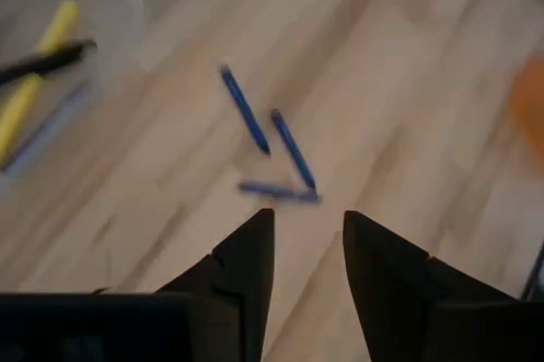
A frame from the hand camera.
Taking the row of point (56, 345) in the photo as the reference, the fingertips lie above it.
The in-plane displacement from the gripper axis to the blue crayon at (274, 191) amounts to 0.019 m left and 0.079 m down.
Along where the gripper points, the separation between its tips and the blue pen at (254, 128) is 0.219 m.
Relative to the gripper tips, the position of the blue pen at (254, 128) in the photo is higher.
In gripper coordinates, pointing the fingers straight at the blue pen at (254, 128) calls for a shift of 0.036 m left and 0.021 m down.
